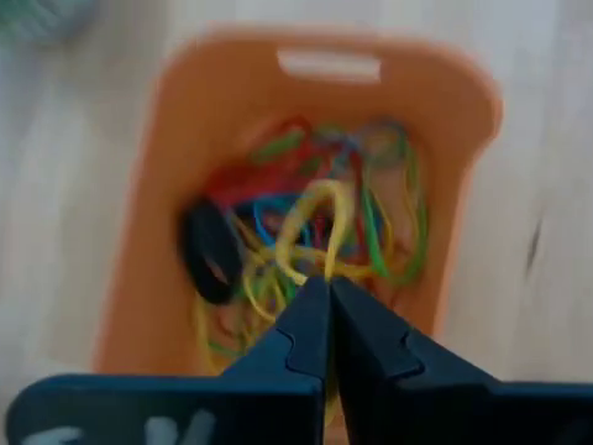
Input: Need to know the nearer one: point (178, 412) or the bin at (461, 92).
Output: point (178, 412)
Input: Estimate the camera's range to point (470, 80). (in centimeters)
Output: around 15.4 cm
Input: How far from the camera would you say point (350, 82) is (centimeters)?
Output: around 18.5 cm
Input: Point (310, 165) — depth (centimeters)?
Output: around 22.7 cm
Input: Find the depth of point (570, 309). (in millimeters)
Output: around 207 mm
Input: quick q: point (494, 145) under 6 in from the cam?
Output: nope
